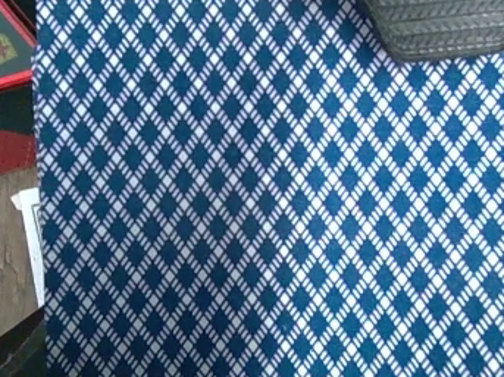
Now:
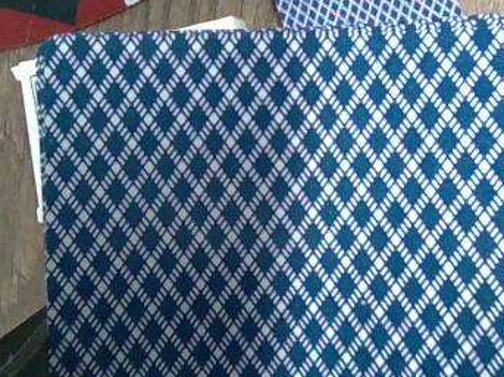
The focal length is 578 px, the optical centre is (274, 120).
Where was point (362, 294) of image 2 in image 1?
moved
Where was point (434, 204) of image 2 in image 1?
moved
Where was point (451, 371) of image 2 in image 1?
moved
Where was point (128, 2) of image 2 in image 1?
hidden
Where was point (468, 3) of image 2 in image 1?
hidden
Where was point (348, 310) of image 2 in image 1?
moved
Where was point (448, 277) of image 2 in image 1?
moved
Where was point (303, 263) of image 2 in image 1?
moved
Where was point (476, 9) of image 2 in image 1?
hidden
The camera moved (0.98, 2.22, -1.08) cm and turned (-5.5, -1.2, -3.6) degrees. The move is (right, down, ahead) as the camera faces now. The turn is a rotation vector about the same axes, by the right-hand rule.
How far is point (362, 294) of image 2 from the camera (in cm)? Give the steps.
Match in image 1: it moved, so can't triangulate
Estimated depth ≈ 7.0 cm
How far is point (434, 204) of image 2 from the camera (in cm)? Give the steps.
Match in image 1: it moved, so can't triangulate
Estimated depth ≈ 7.0 cm
